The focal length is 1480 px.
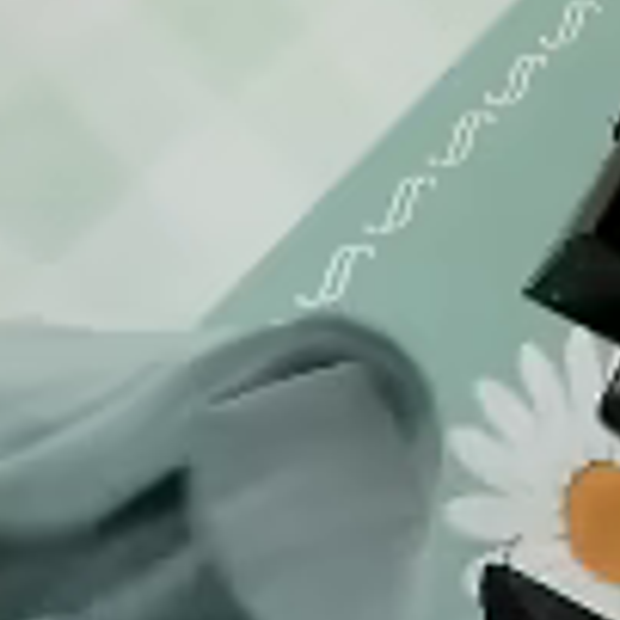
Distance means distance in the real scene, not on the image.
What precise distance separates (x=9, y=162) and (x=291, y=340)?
0.088 metres

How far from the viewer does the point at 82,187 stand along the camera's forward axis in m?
0.377

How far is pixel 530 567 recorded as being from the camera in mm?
413

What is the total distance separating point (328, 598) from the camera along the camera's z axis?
0.379 meters

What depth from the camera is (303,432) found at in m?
0.390

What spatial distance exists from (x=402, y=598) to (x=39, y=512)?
103 millimetres

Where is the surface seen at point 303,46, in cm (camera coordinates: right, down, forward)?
(-0.2, -7.5, 42.6)

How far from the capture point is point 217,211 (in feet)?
1.297

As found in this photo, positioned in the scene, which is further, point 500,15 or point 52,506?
point 500,15

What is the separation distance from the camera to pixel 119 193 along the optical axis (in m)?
0.382

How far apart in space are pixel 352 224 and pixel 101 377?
3.65 inches

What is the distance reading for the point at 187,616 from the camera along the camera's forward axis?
35.8 cm

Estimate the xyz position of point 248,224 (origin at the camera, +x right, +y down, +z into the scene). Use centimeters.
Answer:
(-1.7, -2.3, 40.0)

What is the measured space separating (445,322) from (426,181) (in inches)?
1.69

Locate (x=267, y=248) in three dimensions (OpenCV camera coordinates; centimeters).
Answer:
(-1.2, -1.7, 40.0)

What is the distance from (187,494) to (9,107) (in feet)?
0.352

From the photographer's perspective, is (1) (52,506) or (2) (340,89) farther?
(2) (340,89)

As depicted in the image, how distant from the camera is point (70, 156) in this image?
37.7 cm

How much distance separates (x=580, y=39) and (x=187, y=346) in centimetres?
18.6

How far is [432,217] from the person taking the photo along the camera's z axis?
1.420 ft
